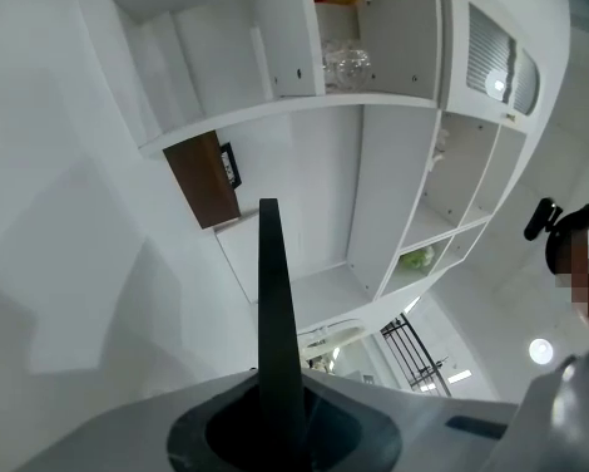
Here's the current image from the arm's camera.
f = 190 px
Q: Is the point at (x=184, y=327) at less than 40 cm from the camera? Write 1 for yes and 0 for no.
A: 1
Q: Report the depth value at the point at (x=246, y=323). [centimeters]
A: 54.6 cm
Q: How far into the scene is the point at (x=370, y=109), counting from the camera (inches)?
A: 18.9 in
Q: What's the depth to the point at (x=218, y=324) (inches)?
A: 11.6 in
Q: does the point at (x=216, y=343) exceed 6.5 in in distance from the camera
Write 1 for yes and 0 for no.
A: 1
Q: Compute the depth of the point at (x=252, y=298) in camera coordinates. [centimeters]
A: 77.5 cm
